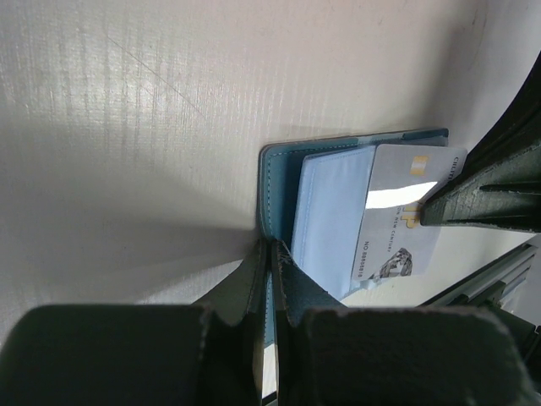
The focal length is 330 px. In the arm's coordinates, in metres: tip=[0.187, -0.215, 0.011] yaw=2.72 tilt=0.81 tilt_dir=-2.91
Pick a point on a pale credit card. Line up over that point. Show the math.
Pale credit card: at (395, 245)
Where the gripper would land: (263, 242)
Offset right in the picture ≈ 0.085 m
Offset up in the picture ≈ -0.026 m
Picture right, in the arm's axes = (cos(yaw), sin(yaw)) = (cos(2.72), sin(2.72)) = (-0.912, 0.409)
Picture up, in the arm's axes = (-sin(yaw), cos(yaw)) = (-0.409, -0.912)
Move = offset right × picture right + offset up × picture up = 0.085 × (-0.912, 0.409) + (-0.026) × (-0.409, -0.912) = (-0.067, 0.058) m
New position = tip + move = (0.187, -0.215) + (-0.067, 0.058) = (0.120, -0.157) m
Length of the move = √((-0.067)² + 0.058²) = 0.089 m
Lined up before the move (within 0.02 m)? 0.089 ≥ 0.02, so no
